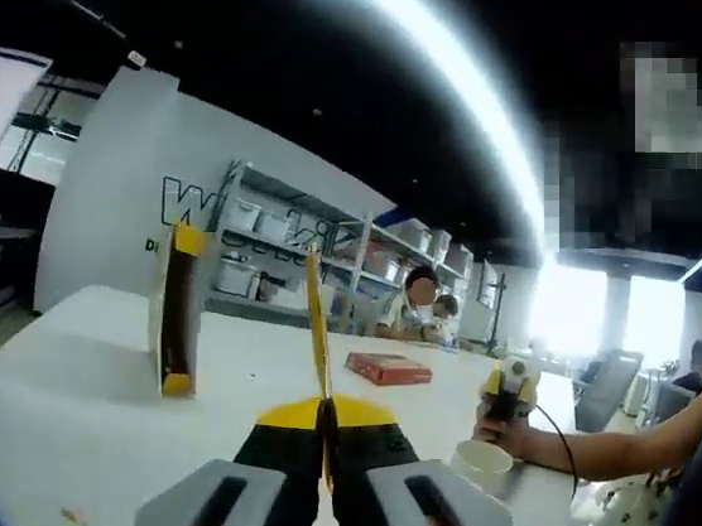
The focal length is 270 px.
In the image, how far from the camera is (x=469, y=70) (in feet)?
4.720

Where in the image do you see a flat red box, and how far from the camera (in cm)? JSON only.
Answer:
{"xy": [388, 370], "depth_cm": 68.2}

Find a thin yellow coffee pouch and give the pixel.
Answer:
(316,334)

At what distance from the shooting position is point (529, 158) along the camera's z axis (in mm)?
2280

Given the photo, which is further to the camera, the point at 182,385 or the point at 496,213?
the point at 496,213

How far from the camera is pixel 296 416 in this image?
3.51 inches

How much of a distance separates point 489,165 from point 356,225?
1.814 metres

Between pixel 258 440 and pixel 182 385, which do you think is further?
pixel 182 385

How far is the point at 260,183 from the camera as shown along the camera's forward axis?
2.588 m

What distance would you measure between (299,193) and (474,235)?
11.519 ft

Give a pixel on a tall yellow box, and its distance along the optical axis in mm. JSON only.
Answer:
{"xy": [178, 308], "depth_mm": 289}

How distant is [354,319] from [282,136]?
7.502 feet

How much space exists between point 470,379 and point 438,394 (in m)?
0.393

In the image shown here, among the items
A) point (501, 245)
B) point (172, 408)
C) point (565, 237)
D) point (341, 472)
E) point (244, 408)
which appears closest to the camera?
point (341, 472)

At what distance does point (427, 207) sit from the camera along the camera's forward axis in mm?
4223

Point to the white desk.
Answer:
[77,399]

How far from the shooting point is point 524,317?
3966mm

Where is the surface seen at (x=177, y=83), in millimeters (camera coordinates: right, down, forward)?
(-1720, -1870, 1817)

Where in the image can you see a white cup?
[484,466]

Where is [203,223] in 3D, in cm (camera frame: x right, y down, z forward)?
(-142.3, -39.7, 229.9)

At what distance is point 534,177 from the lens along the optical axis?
2.542 metres

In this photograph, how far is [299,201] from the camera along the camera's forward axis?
2.906 m
